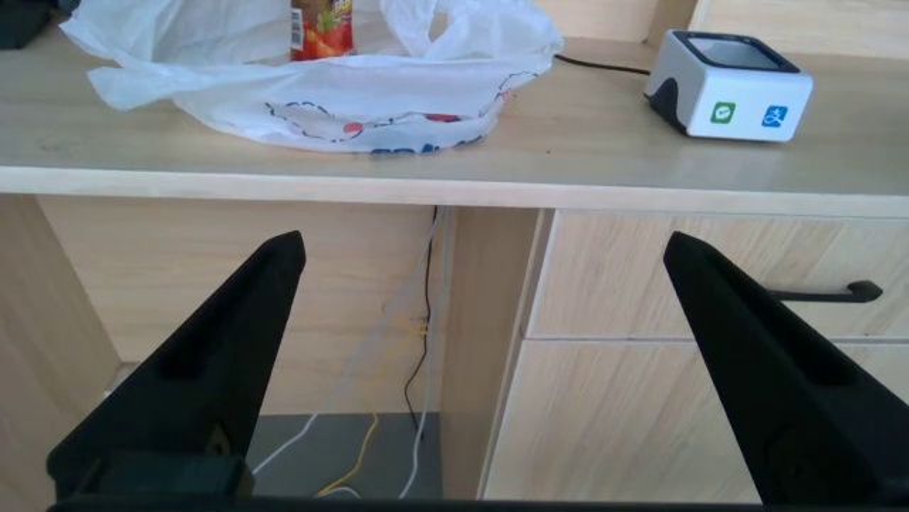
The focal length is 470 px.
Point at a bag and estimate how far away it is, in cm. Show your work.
Location: (327, 86)
Edge pixels: (88, 76), (539, 76)
Apparent span = 539 − 88 = 451 px
Actual span ≈ 30.3 cm
Depth = focal length × actual span ÷ apparent span = 470 × 30.3 ÷ 451 = 31.6 cm
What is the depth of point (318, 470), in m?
1.08
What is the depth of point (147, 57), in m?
0.31
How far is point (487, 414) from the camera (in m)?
0.53
